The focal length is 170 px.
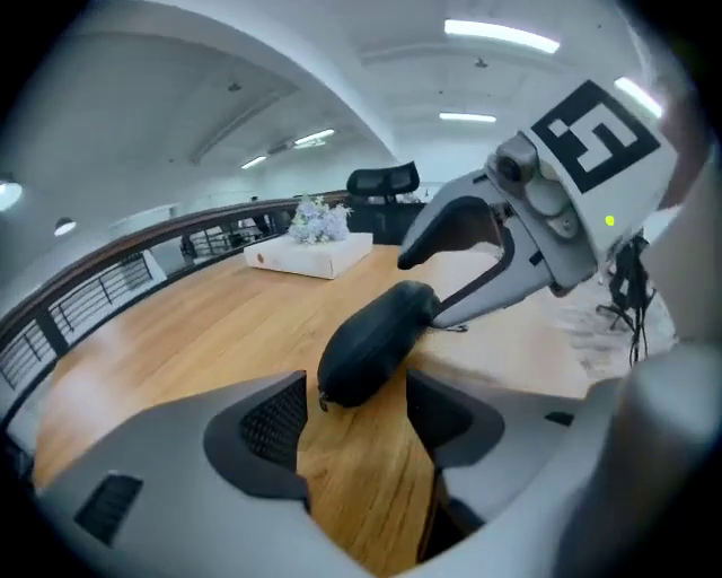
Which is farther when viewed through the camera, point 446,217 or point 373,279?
point 373,279

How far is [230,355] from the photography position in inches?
6.86

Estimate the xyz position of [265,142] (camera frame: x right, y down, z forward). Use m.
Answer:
(-2.575, -3.973, 3.468)

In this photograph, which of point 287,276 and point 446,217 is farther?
point 287,276

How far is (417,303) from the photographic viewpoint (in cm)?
14.2

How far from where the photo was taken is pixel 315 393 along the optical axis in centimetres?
13.8

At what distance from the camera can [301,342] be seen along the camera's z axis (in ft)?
0.645

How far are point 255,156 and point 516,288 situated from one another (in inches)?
259.91

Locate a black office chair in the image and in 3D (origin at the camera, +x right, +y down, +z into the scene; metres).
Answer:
[384, 182], at (0.107, -0.473, 0.689)

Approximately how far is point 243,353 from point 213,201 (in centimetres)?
629.1

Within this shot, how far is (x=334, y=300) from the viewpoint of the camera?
282mm

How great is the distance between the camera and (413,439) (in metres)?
0.100

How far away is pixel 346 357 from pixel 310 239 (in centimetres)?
34.7

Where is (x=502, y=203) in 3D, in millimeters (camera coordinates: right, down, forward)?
(99, -59, 92)

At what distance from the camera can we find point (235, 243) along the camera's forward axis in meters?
3.502

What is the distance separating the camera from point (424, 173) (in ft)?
12.529

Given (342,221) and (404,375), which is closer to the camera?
(404,375)

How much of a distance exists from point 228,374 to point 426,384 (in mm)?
199
